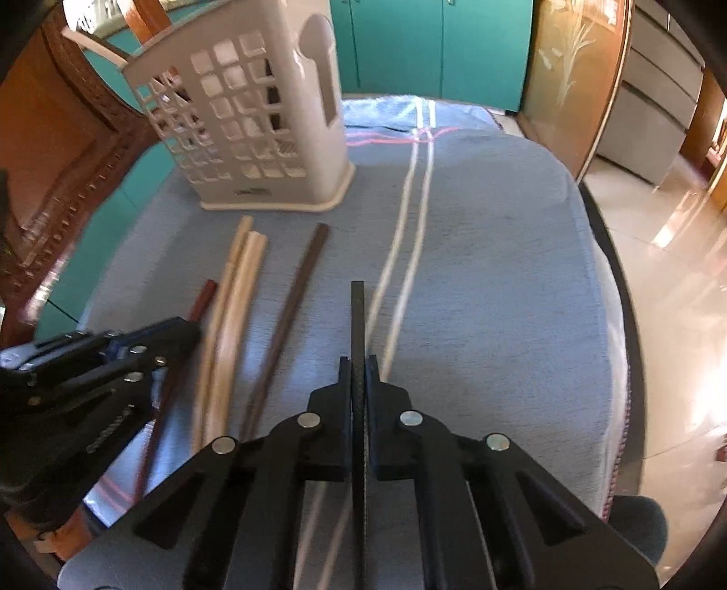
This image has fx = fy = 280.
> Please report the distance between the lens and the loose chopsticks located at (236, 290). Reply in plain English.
Judging by eye, the loose chopsticks located at (236, 290) are 6.2 inches from the camera.
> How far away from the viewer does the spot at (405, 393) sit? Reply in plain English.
Measured from the camera, the spot at (405, 393) is 3.7 inches away.
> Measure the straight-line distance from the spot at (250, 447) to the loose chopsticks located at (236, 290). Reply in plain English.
In the real scene, the spot at (250, 447) and the loose chopsticks located at (236, 290) are separated by 4.4 inches, point to point.
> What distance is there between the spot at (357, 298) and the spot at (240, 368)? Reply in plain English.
The straight-line distance between the spot at (357, 298) and the spot at (240, 368) is 2.9 inches.
